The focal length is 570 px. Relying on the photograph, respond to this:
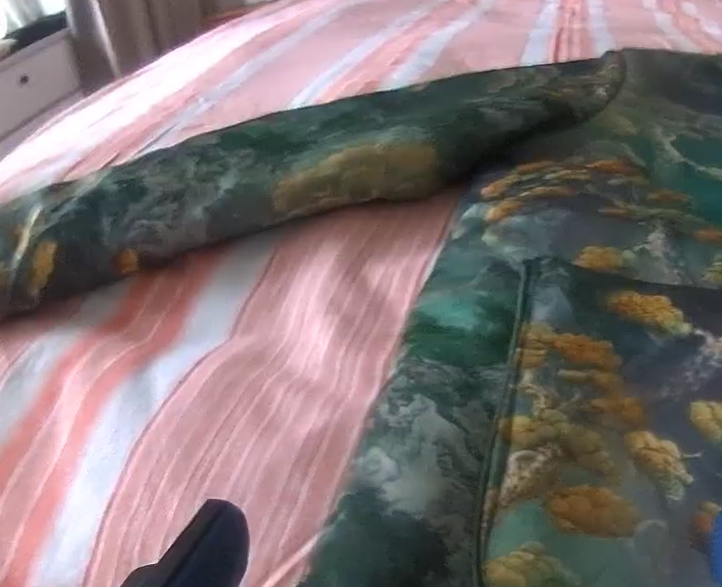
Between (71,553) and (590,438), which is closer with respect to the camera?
(590,438)

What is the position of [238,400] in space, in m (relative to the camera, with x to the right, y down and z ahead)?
(-0.047, 0.039, 0.207)

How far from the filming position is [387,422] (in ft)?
0.506

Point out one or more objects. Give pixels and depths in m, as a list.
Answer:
- pink striped bed (97, 400): 0.223 m
- large green jacket (713, 363): 0.148 m

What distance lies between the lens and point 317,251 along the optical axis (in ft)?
0.915

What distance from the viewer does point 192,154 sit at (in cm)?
34.6

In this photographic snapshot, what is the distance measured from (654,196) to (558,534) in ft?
0.612

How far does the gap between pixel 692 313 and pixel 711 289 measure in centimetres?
1.9

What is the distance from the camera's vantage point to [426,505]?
0.428 feet

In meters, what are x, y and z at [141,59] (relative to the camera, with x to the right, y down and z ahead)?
(-0.897, -0.917, 1.989)

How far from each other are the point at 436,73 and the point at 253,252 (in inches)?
12.28

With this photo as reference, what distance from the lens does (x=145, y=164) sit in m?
0.345

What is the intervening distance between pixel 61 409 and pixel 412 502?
0.566 feet

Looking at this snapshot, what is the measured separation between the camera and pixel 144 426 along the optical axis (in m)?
0.205

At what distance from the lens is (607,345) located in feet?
0.532

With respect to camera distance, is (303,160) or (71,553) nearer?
(71,553)

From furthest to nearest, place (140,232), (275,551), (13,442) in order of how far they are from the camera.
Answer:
1. (140,232)
2. (13,442)
3. (275,551)

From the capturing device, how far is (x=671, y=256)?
0.640ft
